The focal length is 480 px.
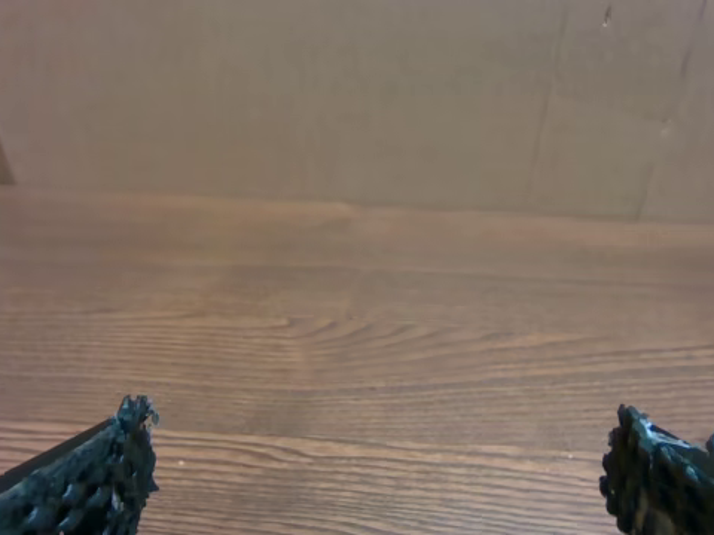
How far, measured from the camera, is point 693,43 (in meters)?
0.502

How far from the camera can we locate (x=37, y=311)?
0.418 metres

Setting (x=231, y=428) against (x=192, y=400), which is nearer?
(x=231, y=428)

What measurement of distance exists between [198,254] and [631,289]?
0.432 m

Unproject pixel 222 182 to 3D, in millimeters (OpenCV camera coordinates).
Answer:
(-172, -110, 635)

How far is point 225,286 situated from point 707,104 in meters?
0.568

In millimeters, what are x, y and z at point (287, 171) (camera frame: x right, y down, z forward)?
(-87, -121, 619)

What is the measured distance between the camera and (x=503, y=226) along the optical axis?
573 millimetres

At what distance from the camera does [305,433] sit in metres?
0.306

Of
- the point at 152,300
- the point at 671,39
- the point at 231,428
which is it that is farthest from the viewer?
the point at 671,39

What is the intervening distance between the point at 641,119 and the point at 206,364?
54.0cm

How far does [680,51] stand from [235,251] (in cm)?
53.0

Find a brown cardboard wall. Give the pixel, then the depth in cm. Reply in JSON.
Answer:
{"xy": [386, 104], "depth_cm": 56.8}

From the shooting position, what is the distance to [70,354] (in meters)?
0.371

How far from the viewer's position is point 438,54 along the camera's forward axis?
1.757 feet

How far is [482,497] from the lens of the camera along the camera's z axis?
265mm

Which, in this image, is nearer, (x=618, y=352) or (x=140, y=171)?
(x=618, y=352)

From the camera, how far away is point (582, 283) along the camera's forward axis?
46.2cm
